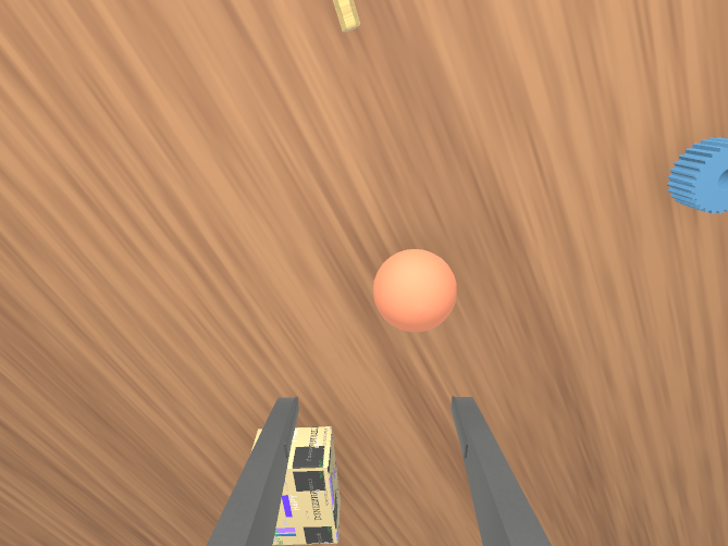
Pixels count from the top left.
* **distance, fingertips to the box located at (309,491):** 130 mm
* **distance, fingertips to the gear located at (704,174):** 184 mm
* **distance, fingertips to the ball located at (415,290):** 54 mm
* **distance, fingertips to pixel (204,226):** 130 mm
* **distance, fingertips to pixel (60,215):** 192 mm
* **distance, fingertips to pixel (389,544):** 243 mm
